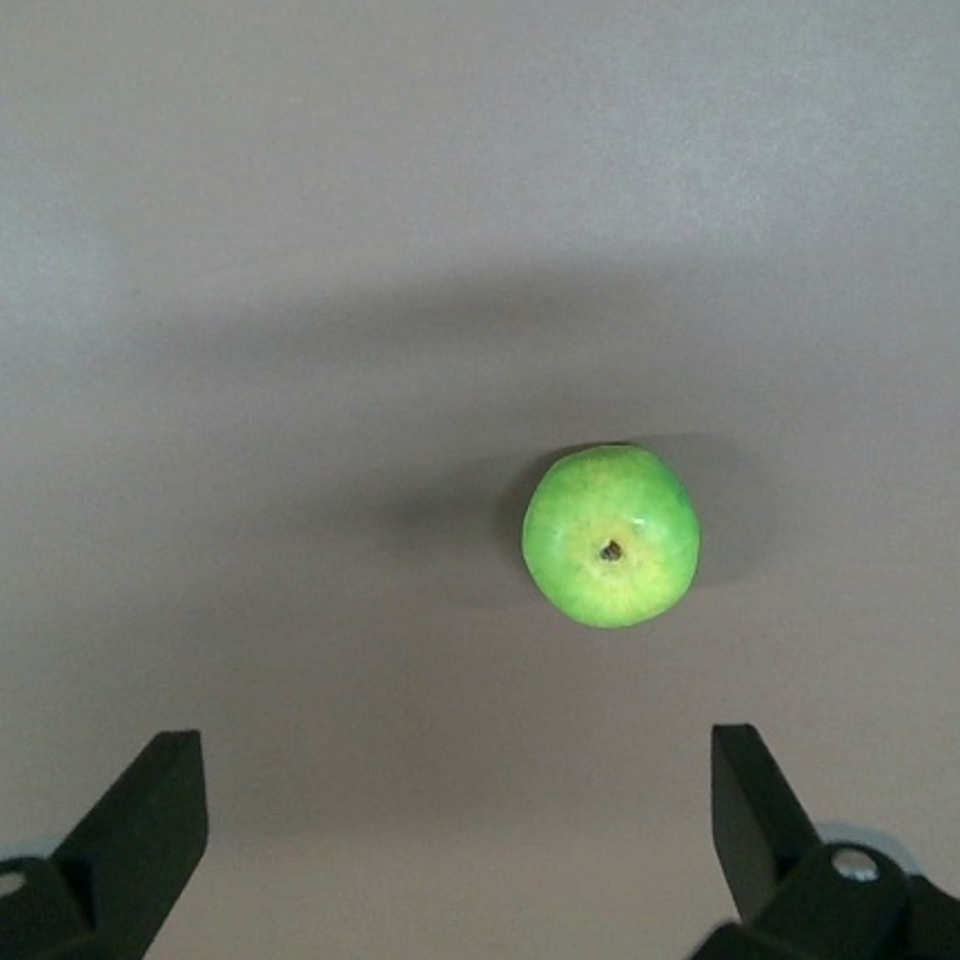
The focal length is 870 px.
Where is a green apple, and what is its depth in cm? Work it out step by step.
Position in the image: (611, 524)
Opposite edges: (576, 452), (643, 620)
Size in pixels = sqrt((643 - 576)^2 + (620 - 452)^2) = 181 px
Physical size: about 7.7 cm
Distance = focal length * physical size / size in pixels = 870 * 7.7 / 181 = 37.0 cm
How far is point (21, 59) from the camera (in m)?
0.402
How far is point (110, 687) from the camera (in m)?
0.478
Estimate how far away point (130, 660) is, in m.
0.473
